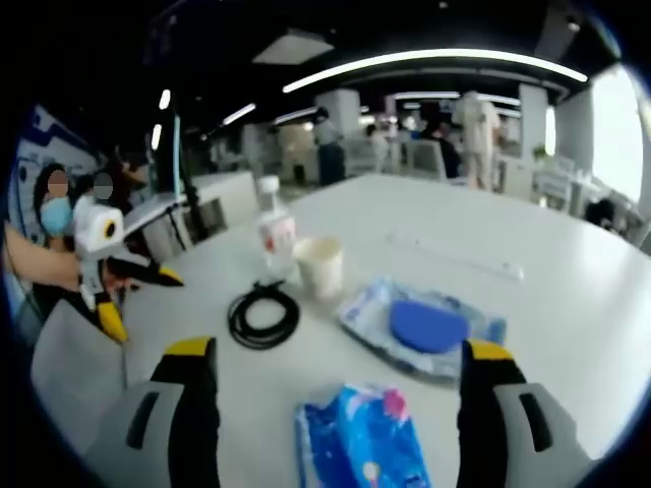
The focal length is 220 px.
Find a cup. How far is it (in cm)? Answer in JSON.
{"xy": [327, 248], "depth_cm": 31.8}
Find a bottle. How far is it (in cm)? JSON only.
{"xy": [277, 226], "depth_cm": 31.4}
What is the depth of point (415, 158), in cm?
205.3
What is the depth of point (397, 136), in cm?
309.8
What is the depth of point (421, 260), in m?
0.380
